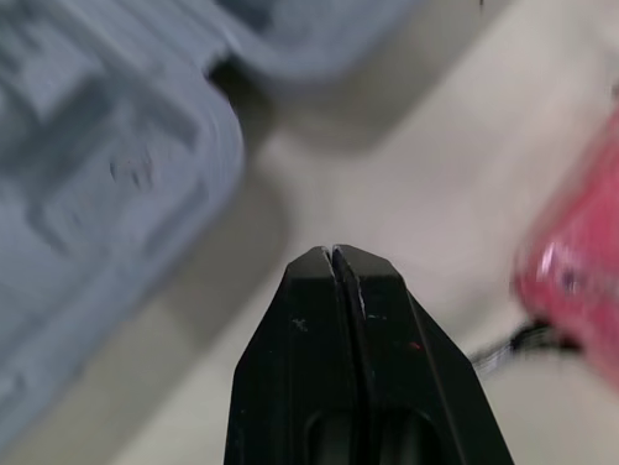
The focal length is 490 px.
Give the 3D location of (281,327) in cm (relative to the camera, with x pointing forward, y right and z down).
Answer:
(6.7, -0.4, 1.3)

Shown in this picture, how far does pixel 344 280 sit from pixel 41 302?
5.9cm

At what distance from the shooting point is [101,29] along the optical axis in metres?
0.09

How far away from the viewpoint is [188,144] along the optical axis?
99 mm

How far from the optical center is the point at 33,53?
3.70 inches

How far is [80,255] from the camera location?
9.5 centimetres

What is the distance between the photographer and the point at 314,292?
2.93 inches

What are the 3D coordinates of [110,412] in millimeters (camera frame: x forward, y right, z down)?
(91, -38, 34)

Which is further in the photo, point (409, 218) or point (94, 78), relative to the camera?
point (409, 218)

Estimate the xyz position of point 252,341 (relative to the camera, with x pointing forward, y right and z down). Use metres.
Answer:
(0.070, -0.008, 0.016)

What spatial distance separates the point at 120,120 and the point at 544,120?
0.316 ft

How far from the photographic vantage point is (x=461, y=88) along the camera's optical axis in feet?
0.38

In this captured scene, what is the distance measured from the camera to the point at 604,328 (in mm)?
95

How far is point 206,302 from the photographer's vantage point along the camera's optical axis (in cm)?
9.7

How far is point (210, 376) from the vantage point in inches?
3.77

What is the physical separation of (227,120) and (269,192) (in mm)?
17

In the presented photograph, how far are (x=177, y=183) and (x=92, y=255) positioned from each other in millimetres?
22

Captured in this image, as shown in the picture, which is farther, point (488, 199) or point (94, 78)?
point (488, 199)

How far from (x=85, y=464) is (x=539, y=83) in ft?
0.42

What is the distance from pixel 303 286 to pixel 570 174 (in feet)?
0.25
